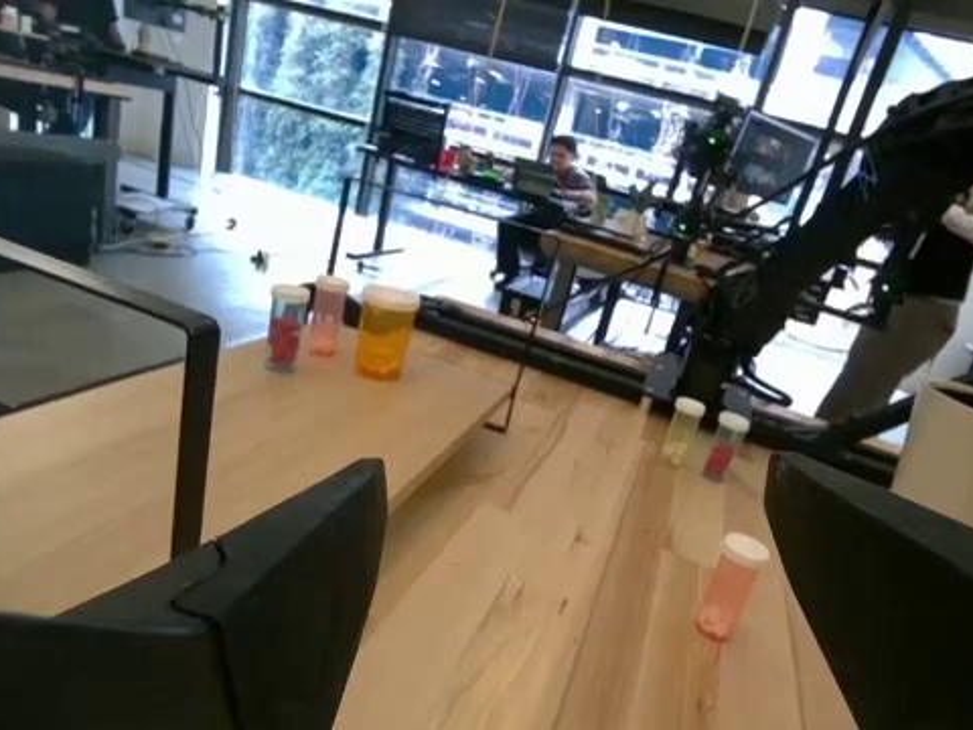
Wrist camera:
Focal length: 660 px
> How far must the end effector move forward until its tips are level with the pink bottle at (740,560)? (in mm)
224 mm.
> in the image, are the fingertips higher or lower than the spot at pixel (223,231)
Lower.
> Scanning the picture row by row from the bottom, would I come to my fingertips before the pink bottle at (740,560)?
No.
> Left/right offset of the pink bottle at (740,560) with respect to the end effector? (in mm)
Right by 120 mm.
